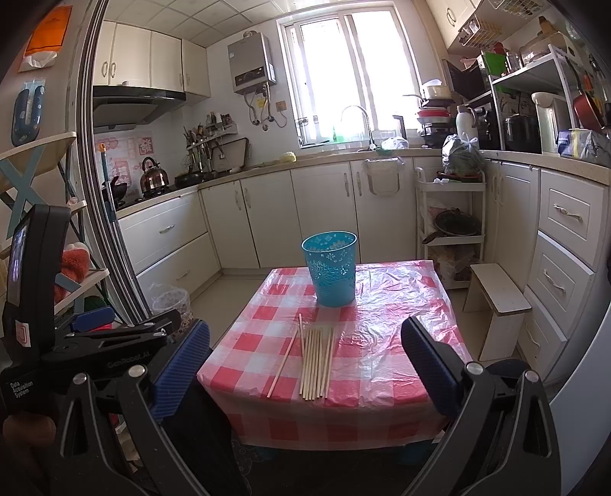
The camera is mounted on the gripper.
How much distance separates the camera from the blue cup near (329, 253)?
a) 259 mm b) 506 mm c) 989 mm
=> b)
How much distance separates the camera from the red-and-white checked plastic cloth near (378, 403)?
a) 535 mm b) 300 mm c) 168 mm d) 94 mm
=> b)
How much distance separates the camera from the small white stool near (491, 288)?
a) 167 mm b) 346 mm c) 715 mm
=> c)
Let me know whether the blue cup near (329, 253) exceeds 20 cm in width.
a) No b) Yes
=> a)
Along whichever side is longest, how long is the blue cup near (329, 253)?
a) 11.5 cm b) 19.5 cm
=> b)
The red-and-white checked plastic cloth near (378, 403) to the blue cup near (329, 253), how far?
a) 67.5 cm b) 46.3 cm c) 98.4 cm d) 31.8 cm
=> d)
